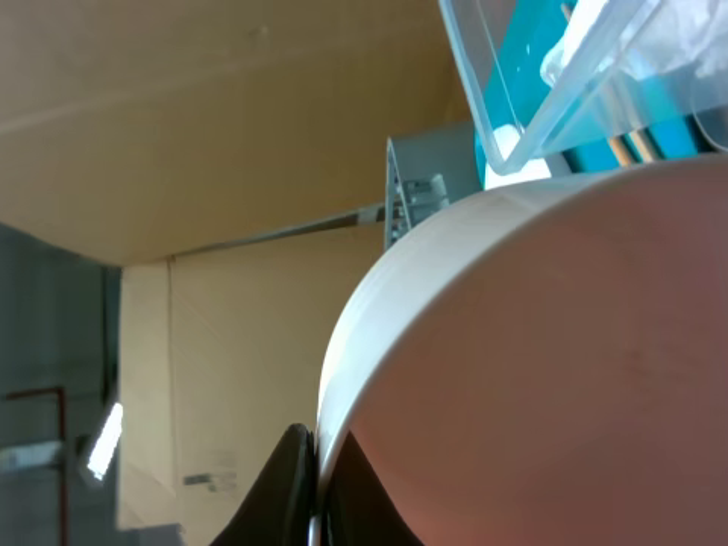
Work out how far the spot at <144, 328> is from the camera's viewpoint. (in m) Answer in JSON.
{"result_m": 1.21}
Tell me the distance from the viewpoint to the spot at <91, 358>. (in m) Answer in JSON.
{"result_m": 2.61}
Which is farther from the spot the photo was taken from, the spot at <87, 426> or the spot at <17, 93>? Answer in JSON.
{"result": "spot at <87, 426>"}
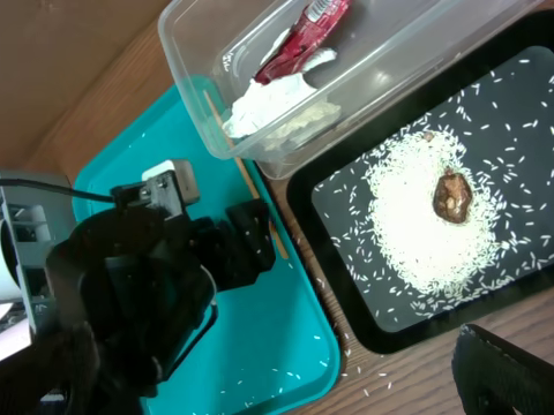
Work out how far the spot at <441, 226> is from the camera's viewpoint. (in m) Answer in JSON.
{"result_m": 0.34}
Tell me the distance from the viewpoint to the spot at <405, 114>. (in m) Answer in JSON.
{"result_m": 0.36}
